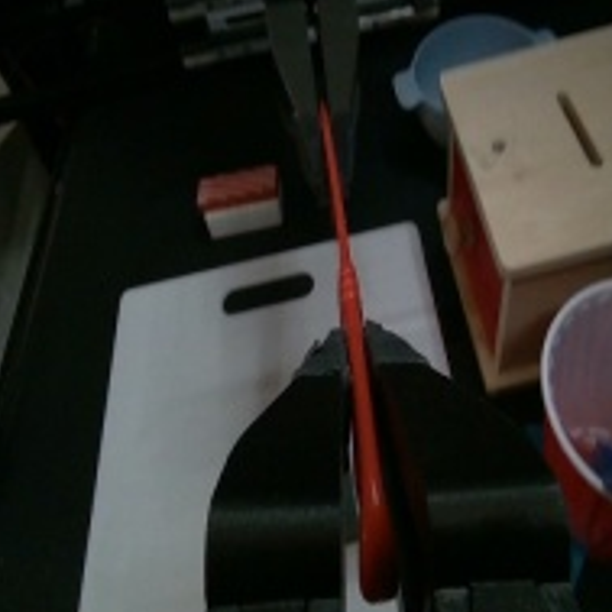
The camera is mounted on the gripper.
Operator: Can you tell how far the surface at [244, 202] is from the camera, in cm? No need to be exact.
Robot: Roughly 47 cm.
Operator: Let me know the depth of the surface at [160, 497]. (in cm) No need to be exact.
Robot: Roughly 37 cm.
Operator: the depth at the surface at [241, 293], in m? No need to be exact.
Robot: Roughly 0.45 m.
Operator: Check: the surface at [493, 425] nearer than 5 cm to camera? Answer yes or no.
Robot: No.
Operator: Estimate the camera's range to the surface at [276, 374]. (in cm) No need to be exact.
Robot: Roughly 40 cm.
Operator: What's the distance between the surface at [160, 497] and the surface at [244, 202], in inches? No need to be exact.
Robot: Roughly 8 in.
